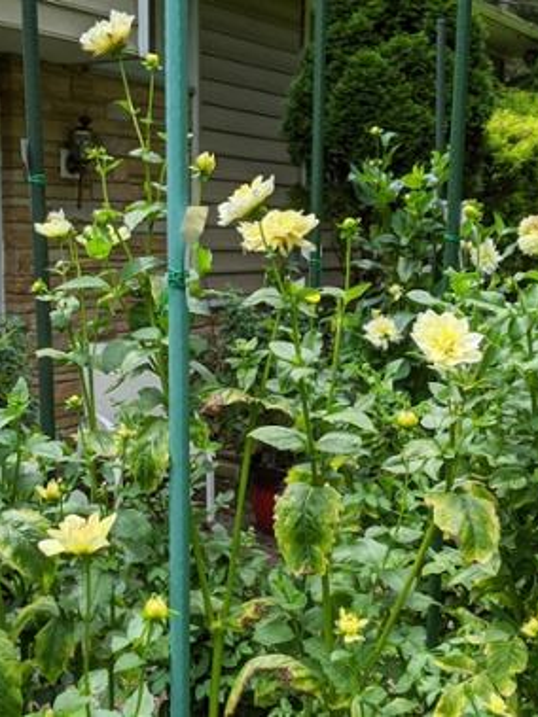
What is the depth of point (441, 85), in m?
2.41
